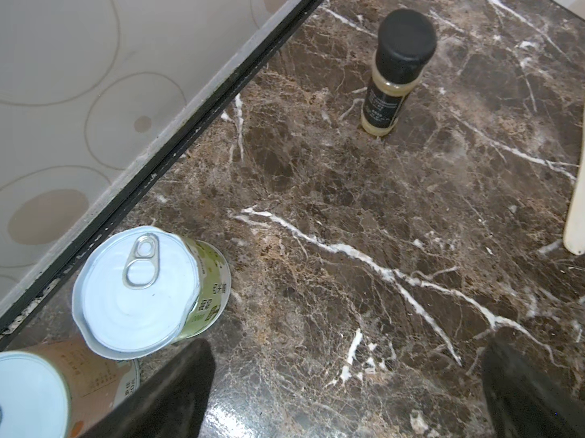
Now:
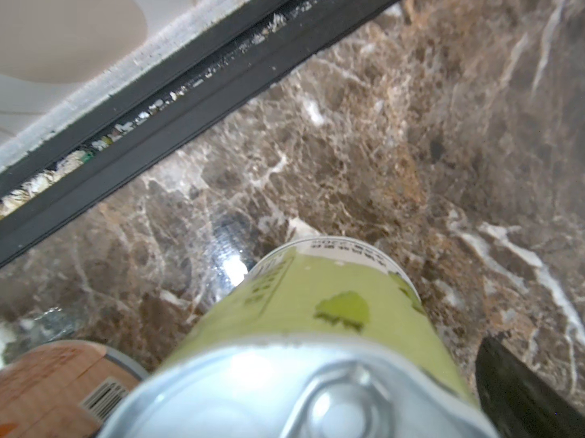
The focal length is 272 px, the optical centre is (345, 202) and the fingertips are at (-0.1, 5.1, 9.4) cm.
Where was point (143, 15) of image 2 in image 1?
[85, 197]
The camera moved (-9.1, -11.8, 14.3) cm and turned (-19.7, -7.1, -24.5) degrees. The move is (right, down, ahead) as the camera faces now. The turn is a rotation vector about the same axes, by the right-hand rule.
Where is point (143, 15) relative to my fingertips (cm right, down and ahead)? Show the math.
Same point in image 1: (85, 197)
Lens distortion: small
With the camera's turn undone = (85, 197) rotated by (19.7, 7.1, 24.5) degrees = (158, 0)
Parallax in x = 158 − 143 = 15 px
Pixels from centre = 158 − 345 = -187 px
Depth = (focal length × move right − pixels from centre × move ahead) / parallax = (272 × (-9.1) − (-187) × 14.3) / 15 = (-2475.2 − (-2674.1)) / 15 = 198.9 / 15 = 13.3 cm
Right of the camera ≈ -9.9 cm
Down from the camera ≈ -8.6 cm
From the fingertips = (right, down, depth) − fingertips = (-9.9, -8.6, 13.3) − (-0.1, 5.1, 9.4) = (-9.8, -13.7, 3.9) cm
Between the fingers? no
